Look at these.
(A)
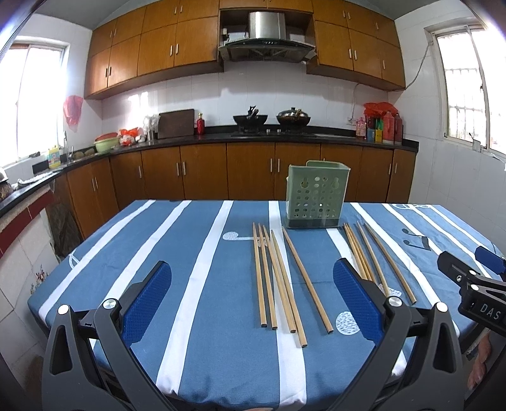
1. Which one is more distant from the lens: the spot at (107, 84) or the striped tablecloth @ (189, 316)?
spot at (107, 84)
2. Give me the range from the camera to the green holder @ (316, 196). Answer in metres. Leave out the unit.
0.40
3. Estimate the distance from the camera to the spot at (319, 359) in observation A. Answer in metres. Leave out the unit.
0.15
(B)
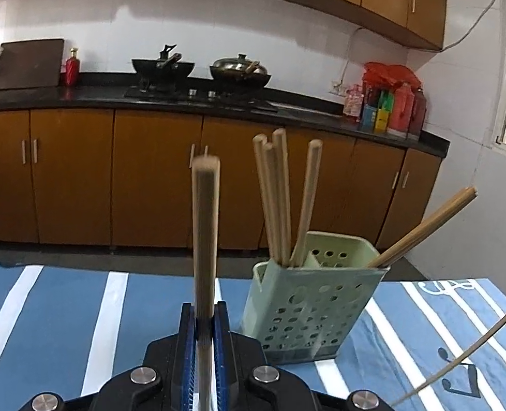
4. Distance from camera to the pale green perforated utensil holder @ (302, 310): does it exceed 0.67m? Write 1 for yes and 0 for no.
0
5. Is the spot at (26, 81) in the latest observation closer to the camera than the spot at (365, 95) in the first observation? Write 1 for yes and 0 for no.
1
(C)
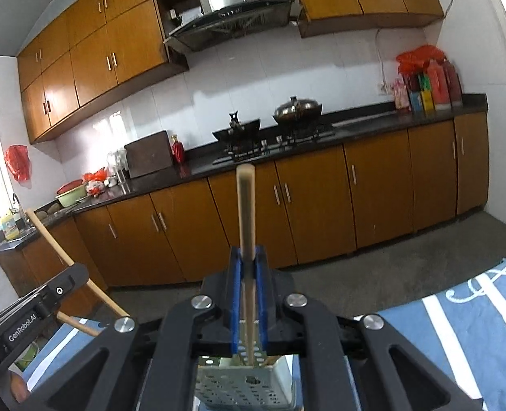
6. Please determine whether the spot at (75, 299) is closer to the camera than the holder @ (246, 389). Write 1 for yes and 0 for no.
0
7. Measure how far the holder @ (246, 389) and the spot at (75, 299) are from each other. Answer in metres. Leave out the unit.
1.74
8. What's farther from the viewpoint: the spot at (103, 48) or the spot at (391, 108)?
spot at (391, 108)
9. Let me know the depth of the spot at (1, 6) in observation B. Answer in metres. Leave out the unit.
1.16
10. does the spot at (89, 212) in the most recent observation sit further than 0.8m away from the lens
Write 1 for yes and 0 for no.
1
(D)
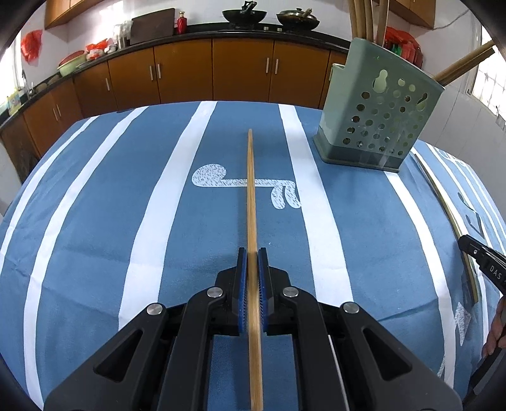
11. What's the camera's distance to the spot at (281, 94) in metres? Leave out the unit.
1.16
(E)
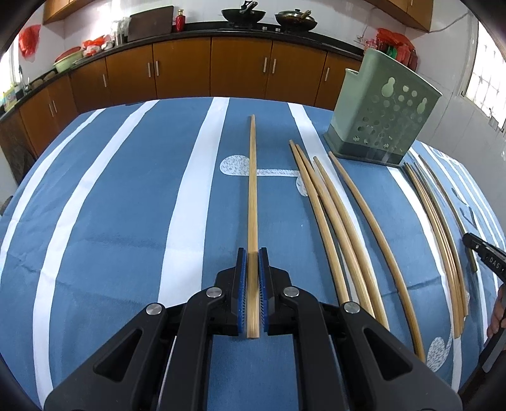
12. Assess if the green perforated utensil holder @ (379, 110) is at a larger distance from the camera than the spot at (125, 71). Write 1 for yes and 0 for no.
0
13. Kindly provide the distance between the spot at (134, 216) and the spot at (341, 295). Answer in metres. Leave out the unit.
0.17
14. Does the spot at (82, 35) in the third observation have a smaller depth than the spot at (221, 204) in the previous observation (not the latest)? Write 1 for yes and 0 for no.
0
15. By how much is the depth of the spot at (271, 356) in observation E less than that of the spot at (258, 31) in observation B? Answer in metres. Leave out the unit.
1.65
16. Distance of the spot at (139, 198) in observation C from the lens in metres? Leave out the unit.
1.40
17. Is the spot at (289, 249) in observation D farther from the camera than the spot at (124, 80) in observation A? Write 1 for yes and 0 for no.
0
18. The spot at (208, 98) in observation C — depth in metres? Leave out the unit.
1.70
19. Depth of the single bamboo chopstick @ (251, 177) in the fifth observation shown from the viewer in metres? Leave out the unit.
0.17
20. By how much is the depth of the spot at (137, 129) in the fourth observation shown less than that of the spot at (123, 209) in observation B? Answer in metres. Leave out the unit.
1.14
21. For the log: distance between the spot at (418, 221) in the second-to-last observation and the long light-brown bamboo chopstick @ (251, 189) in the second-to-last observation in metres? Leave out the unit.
0.19
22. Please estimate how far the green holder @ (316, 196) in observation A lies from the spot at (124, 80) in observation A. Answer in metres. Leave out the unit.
2.07
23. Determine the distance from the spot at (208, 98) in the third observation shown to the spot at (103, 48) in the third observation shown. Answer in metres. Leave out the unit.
0.90
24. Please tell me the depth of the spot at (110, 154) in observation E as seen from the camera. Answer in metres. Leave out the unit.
0.19
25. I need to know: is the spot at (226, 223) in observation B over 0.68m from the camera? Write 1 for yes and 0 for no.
1
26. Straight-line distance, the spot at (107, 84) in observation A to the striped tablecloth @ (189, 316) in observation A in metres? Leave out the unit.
2.28
